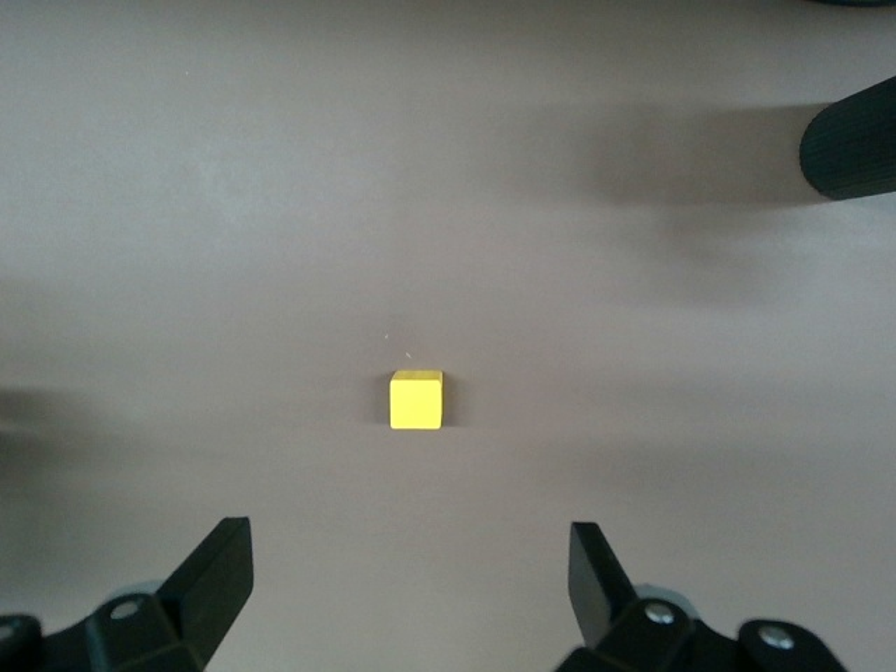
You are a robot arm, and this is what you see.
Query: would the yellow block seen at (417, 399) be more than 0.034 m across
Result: Yep
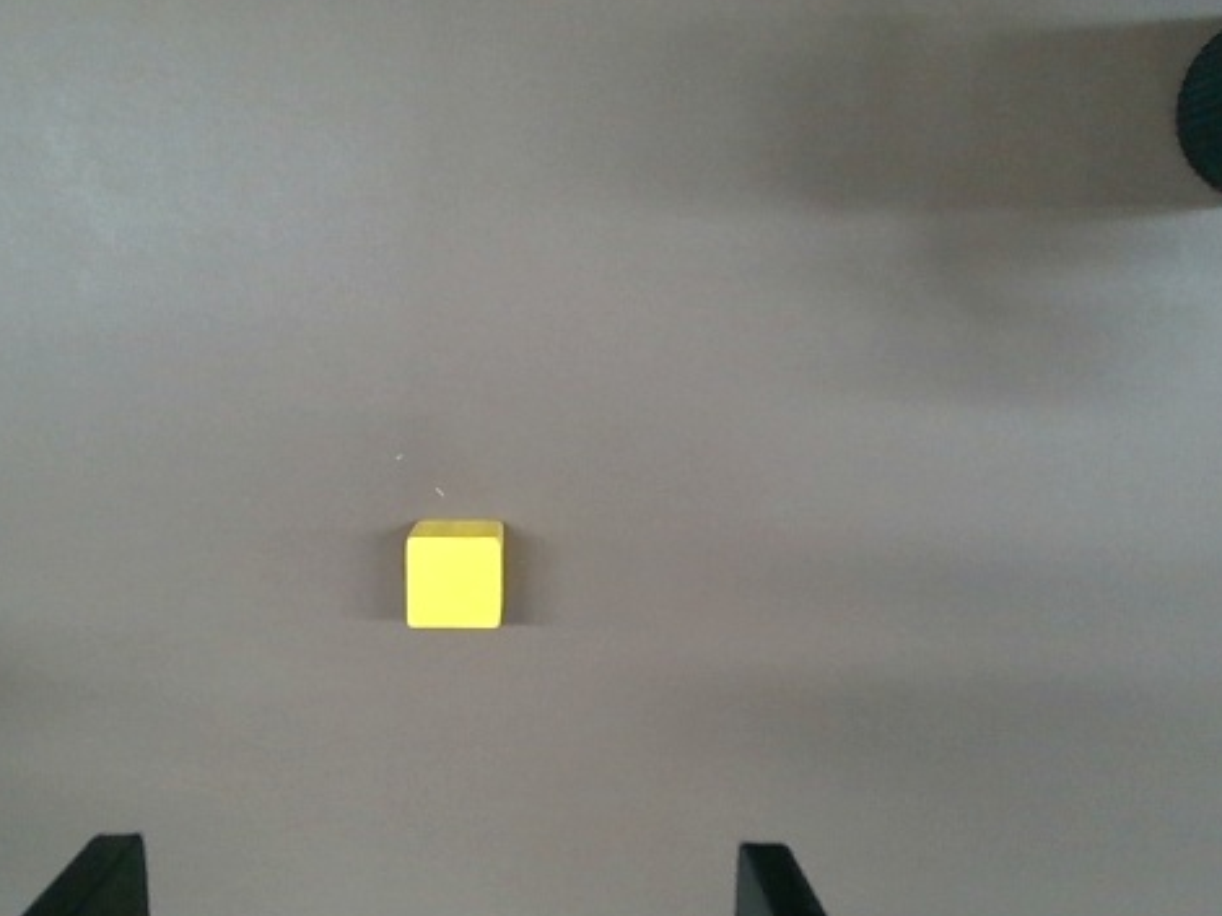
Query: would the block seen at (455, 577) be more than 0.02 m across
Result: Yep
